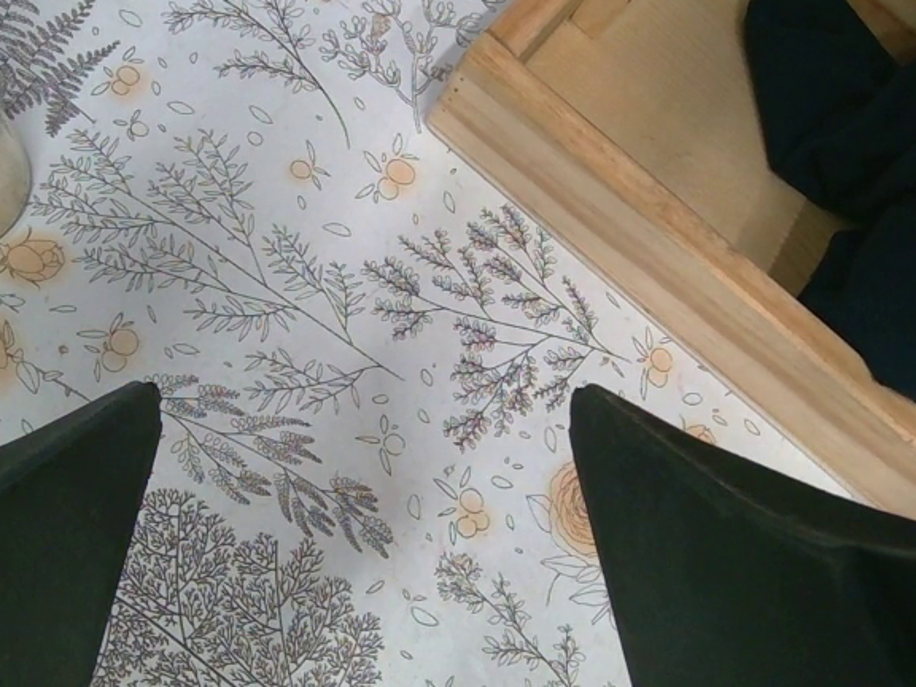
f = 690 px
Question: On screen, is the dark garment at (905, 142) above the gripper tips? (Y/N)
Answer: Y

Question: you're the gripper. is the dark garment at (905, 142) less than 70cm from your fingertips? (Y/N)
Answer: Y

